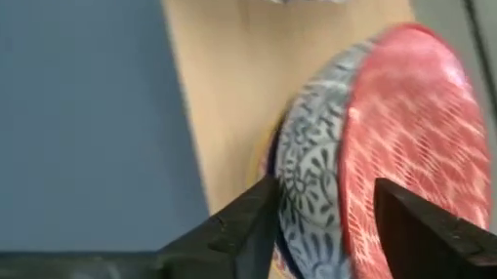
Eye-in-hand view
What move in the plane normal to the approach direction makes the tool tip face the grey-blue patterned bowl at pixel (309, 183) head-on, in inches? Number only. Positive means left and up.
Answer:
(0.3, 0.3)
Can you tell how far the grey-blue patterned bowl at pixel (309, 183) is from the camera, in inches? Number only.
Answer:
3.9
